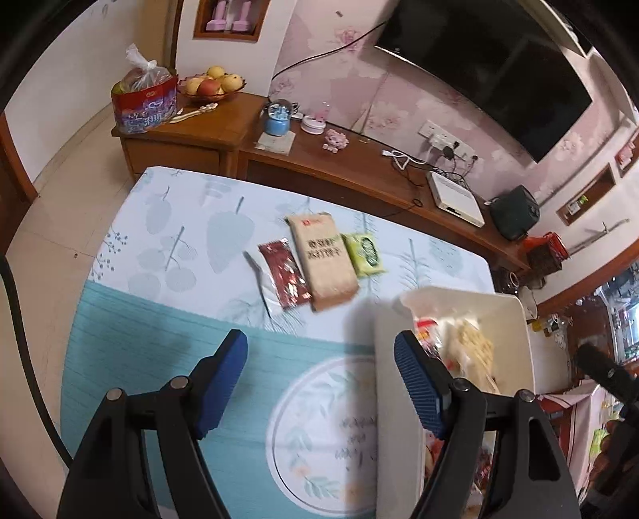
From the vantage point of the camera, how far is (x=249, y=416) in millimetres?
208

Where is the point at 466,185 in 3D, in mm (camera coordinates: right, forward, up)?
(849, 1154, 488)

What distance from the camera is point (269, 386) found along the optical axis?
22.8 cm

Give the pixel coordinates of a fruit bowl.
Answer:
[212, 86]

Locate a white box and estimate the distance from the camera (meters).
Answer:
[455, 198], 1.021 meters

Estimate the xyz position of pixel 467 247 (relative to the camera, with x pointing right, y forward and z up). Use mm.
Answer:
(787, 1118, 121)

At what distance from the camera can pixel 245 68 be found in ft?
2.357

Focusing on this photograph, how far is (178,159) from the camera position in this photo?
2.208 feet

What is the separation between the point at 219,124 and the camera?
64.9cm

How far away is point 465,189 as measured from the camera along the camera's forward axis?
1.112 metres

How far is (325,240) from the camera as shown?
1.019 feet

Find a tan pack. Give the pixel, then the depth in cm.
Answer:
[326,262], 29.8 cm

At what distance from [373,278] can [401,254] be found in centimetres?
7.6

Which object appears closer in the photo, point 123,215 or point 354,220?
point 123,215

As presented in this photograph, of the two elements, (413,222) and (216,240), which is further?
(413,222)

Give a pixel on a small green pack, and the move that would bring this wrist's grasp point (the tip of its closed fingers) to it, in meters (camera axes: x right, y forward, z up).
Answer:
(366, 256), offset (0.064, 0.187, 0.054)

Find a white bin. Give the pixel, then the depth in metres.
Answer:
(515, 319), 0.285 metres

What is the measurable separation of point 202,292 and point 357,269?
188 mm

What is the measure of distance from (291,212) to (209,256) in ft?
0.424

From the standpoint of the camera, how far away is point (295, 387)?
9.27 inches

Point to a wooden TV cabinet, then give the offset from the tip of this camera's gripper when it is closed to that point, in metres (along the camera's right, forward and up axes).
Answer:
(360,168), offset (0.173, 0.798, 0.450)

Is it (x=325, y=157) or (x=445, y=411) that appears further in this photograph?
(x=325, y=157)

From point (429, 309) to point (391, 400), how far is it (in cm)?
12.8
